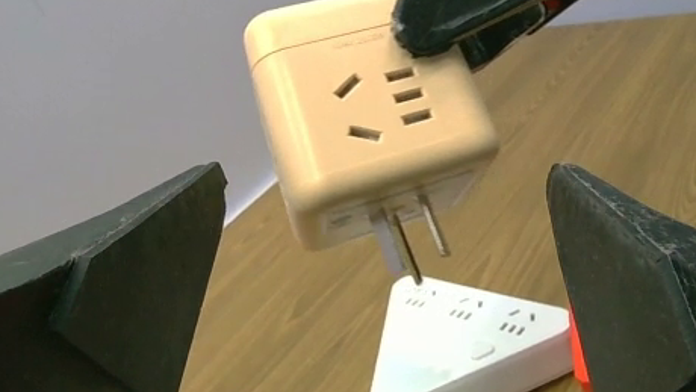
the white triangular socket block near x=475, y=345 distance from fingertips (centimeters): 25.7
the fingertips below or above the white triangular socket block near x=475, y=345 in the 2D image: above
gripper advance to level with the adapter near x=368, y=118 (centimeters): 1.3
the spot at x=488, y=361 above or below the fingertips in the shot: below
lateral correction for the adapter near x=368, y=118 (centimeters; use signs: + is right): -0.5
